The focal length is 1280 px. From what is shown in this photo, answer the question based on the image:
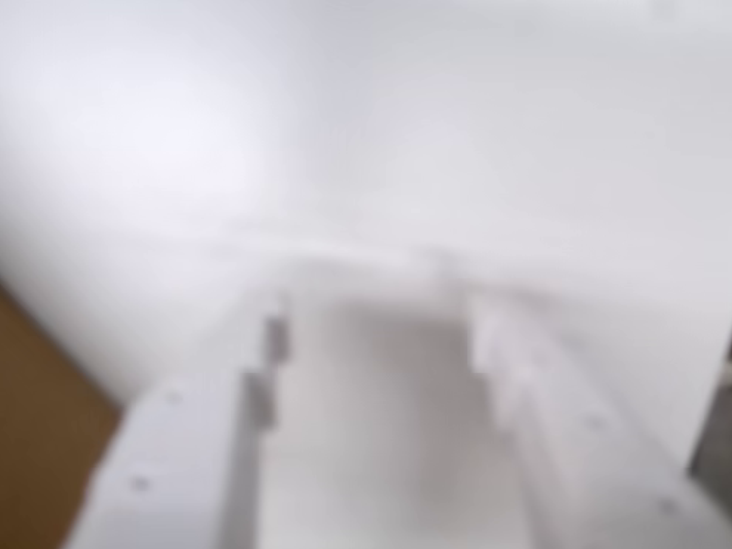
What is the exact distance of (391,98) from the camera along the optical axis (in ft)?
0.702

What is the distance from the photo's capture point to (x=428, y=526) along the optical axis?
274 millimetres

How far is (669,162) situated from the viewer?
0.221 metres

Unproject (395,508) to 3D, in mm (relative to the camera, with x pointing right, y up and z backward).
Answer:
(6, -49, -271)

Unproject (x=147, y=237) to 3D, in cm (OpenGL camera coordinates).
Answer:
(-4.0, 0.7, -23.2)

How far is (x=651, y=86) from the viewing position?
0.212m

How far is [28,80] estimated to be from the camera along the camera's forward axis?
0.702ft

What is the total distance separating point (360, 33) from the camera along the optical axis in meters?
0.207

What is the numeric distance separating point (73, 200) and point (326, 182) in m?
0.045

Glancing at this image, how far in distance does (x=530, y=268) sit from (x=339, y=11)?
0.061 meters

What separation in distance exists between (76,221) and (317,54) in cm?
5.6

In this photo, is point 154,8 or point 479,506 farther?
point 479,506

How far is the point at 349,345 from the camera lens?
0.806ft

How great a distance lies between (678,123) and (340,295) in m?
0.068

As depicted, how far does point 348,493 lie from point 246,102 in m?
0.094

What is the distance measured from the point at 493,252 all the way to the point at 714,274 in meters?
0.041

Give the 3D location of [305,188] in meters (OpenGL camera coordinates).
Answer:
(-0.011, 0.015, -0.225)

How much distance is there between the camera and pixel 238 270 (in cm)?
22.7

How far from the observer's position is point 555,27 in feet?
0.675

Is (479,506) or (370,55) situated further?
(479,506)
